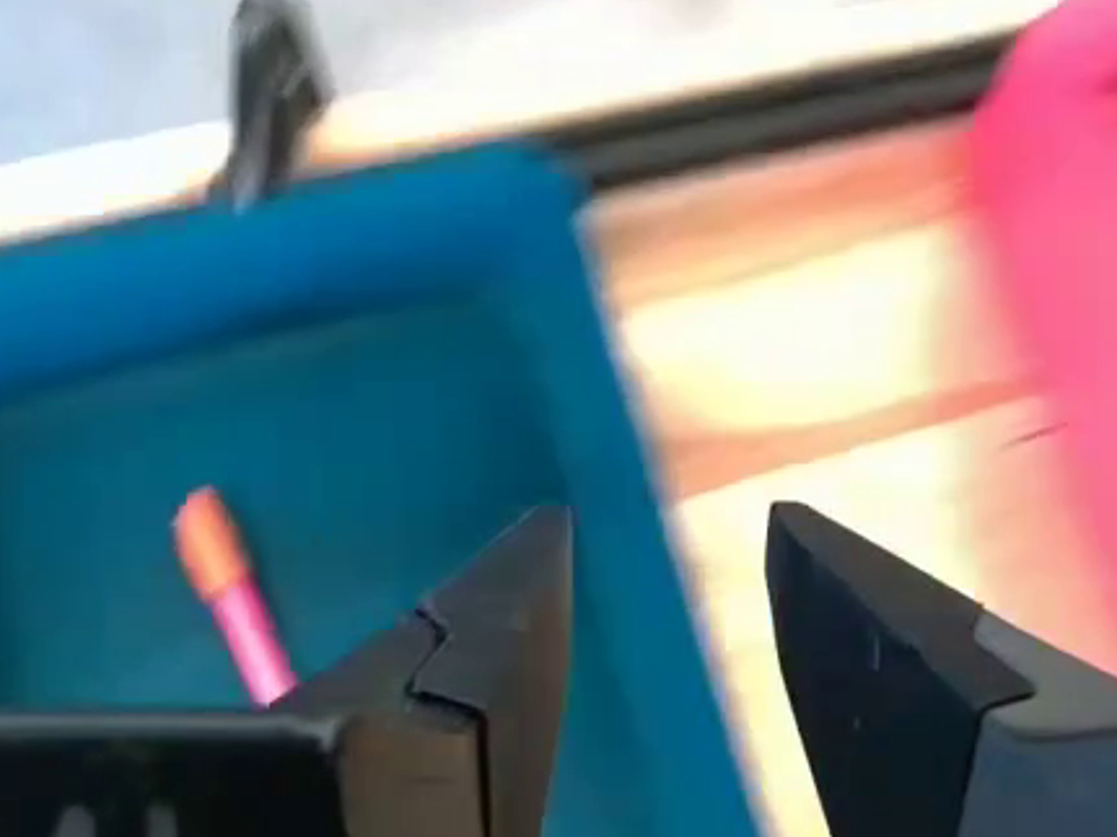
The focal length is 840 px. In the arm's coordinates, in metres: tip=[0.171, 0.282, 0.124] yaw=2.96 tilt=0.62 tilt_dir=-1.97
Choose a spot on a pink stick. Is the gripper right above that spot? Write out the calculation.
Pink stick: pixel (234, 607)
Spot straight below the gripper: (578, 584)
Gap right in the image: about -0.089 m
Gap up in the image: about -0.006 m
Image right, in the arm's axes = (cos(yaw), sin(yaw)) = (cos(2.96), sin(2.96)) = (-0.984, 0.181)
Image up, in the arm's axes = (-sin(yaw), cos(yaw)) = (-0.181, -0.984)
Move = gap right * image right + gap up * image up = -0.089 * (-0.984, 0.181) + (-0.006) * (-0.181, -0.984) = (0.089, -0.010) m
New position = tip + move = (0.171, 0.282) + (0.089, -0.010) = (0.260, 0.272) m
Distance to move = sqrt(0.089^2 + (-0.010)^2) = 0.090 m
Lined up (within 0.02 m)? 0.090 >= 0.02, so no
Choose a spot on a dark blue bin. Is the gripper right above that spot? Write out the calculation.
Dark blue bin: pixel (327, 353)
Spot straight below the gripper: (578, 584)
Gap right in the image: about -0.072 m
Gap up in the image: about 0.064 m
Image right, in the arm's axes = (cos(yaw), sin(yaw)) = (cos(2.96), sin(2.96)) = (-0.984, 0.181)
Image up, in the arm's axes = (-sin(yaw), cos(yaw)) = (-0.181, -0.984)
Move = gap right * image right + gap up * image up = -0.072 * (-0.984, 0.181) + 0.064 * (-0.181, -0.984) = (0.059, -0.076) m
New position = tip + move = (0.171, 0.282) + (0.059, -0.076) = (0.230, 0.206) m
Distance to move = sqrt(0.059^2 + (-0.076)^2) = 0.096 m
Lined up (within 0.02 m)? 0.096 >= 0.02, so no
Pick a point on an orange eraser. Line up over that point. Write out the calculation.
Orange eraser: pixel (206, 535)
Spot straight below the gripper: (578, 584)
Gap right in the image: about -0.098 m
Gap up in the image: about 0.013 m
Image right, in the arm's axes = (cos(yaw), sin(yaw)) = (cos(2.96), sin(2.96)) = (-0.984, 0.181)
Image up, in the arm's axes = (-sin(yaw), cos(yaw)) = (-0.181, -0.984)
Move = gap right * image right + gap up * image up = -0.098 * (-0.984, 0.181) + 0.013 * (-0.181, -0.984) = (0.094, -0.031) m
New position = tip + move = (0.171, 0.282) + (0.094, -0.031) = (0.265, 0.251) m
Distance to move = sqrt(0.094^2 + (-0.031)^2) = 0.099 m
Lined up before moving (within 0.02 m)? 0.099 >= 0.02, so no
